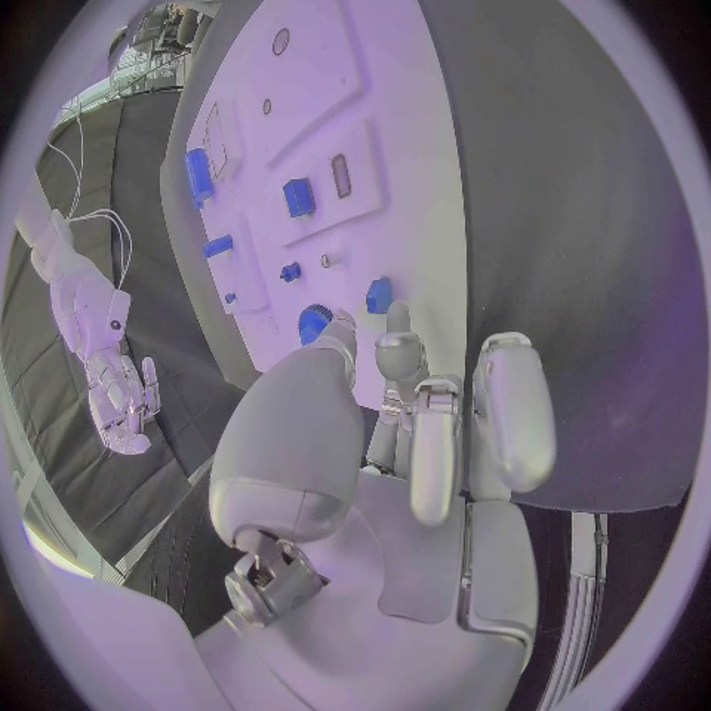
depth at the spot at pixel (255, 353) (centimeters):
36.3
depth to the small peg seen at (379, 294) (centimeters):
13.8
viewer distance to the spot at pixel (233, 283) (centimeters):
26.1
proximity winner the spot at pixel (202, 319) vs the spot at pixel (408, 215):
spot at pixel (408, 215)
